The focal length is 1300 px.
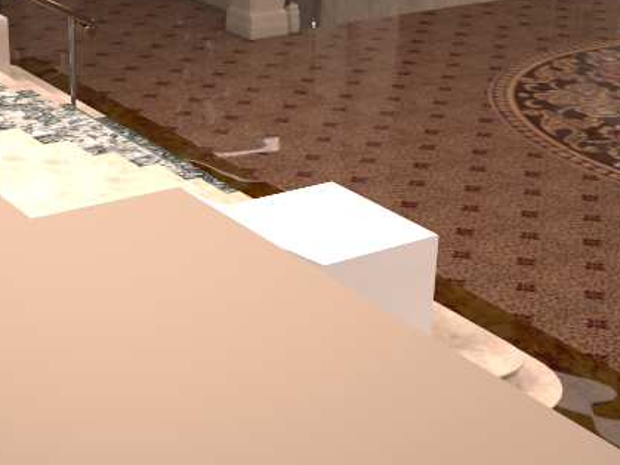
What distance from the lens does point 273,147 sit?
9.65 m

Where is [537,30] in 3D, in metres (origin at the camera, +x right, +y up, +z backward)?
(2.28, 2.02, -13.21)

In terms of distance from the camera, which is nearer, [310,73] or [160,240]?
[160,240]

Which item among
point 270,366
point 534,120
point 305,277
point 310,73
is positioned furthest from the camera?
point 310,73

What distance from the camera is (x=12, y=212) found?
5.76 meters

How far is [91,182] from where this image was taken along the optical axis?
257 inches

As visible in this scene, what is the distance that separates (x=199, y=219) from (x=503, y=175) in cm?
398

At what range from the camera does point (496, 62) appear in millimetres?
12025

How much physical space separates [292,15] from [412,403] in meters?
8.81

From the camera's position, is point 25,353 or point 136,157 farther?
point 136,157

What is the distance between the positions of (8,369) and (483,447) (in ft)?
5.36

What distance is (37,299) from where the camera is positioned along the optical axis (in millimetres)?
4966

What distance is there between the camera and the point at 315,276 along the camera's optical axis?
5267 millimetres

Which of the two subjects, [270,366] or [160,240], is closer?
[270,366]

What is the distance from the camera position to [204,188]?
7.98 m

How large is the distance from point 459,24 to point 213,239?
828 cm

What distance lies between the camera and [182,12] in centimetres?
1343

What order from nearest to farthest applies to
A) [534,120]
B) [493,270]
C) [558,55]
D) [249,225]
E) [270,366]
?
[270,366] < [249,225] < [493,270] < [534,120] < [558,55]

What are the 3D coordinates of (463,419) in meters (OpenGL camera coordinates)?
(0.50, -0.61, -4.28)

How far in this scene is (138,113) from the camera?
10281mm

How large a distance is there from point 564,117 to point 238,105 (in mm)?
2618

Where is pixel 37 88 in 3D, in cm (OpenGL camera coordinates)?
(-206, 109, -980)

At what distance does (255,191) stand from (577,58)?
15.5 ft
